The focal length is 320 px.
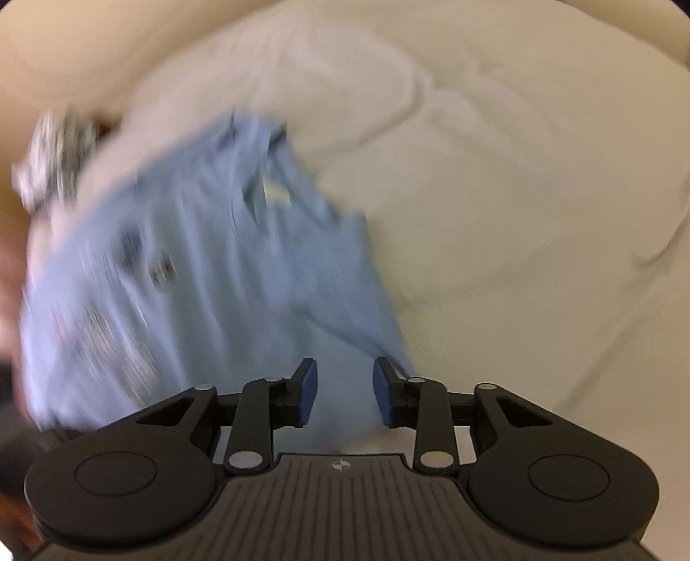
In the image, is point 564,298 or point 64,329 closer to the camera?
point 564,298

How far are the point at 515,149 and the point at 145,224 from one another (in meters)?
0.421

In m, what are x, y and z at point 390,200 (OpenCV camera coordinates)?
(0.044, -0.083, 0.270)

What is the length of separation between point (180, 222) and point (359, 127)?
0.227 metres

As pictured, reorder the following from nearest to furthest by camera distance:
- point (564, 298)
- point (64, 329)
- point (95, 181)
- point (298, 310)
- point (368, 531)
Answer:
point (368, 531) → point (564, 298) → point (298, 310) → point (64, 329) → point (95, 181)

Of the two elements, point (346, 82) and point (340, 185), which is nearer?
point (340, 185)

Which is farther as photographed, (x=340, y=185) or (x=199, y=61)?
(x=199, y=61)

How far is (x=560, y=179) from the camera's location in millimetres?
230

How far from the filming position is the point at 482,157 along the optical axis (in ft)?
0.866

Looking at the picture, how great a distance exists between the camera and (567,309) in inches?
7.35

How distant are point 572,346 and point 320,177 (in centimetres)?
26.6

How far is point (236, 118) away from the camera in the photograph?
40.7 centimetres

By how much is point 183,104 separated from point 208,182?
0.316 metres

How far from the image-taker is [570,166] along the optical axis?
231mm

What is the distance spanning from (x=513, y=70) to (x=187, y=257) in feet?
1.544

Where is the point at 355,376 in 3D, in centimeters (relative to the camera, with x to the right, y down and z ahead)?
(1.1, 5.4, 21.3)

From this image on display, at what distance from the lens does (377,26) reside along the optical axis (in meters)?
0.444

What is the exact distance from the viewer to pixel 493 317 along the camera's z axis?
0.204 metres

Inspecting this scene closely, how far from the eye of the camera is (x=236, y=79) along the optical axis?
0.477 metres

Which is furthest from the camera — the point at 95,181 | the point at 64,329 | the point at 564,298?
the point at 95,181

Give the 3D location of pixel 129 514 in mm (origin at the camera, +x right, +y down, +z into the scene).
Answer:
(-35, 37, 36)

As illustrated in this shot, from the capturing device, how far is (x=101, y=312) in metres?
0.298

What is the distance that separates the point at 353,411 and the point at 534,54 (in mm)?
540
